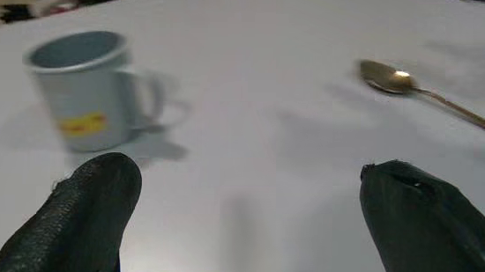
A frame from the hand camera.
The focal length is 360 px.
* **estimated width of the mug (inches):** 2.8
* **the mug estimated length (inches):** 4.2
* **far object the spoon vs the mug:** spoon
